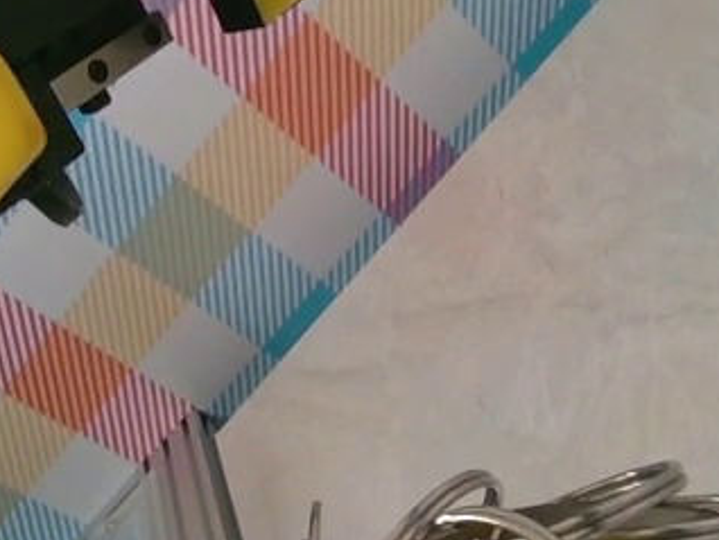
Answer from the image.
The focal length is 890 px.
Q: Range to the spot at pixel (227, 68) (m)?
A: 0.734m
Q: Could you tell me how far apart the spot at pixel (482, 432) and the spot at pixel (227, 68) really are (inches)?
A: 14.6in
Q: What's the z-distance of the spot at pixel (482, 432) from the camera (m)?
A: 0.556m
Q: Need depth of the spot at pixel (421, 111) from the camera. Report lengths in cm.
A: 80.4cm
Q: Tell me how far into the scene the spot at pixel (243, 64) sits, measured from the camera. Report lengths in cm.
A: 73.6cm
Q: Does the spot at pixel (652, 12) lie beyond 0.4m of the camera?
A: yes
